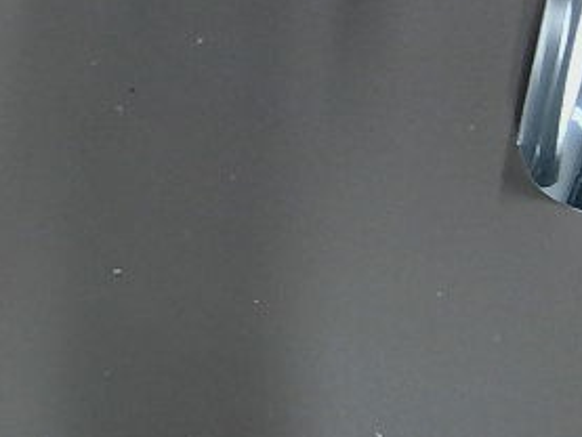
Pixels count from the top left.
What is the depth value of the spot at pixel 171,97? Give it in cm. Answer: 37.7 cm
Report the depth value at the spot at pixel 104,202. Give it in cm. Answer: 38.0 cm
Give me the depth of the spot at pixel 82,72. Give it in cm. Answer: 37.8 cm
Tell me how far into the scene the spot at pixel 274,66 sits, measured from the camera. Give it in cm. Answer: 37.5 cm
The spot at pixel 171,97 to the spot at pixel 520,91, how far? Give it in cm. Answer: 13.3 cm
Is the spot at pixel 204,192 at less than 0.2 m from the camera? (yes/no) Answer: no
